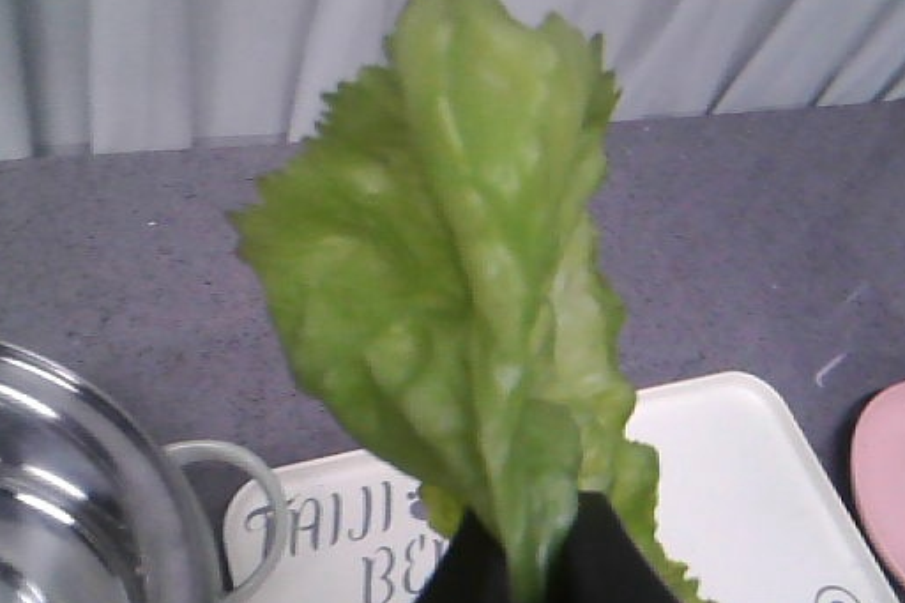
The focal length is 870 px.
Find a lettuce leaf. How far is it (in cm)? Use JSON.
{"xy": [421, 244], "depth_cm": 10.7}
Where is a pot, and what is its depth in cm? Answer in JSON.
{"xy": [108, 598], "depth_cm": 39.2}
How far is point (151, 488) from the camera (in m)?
0.332
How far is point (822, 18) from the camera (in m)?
0.793
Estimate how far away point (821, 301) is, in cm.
71.6
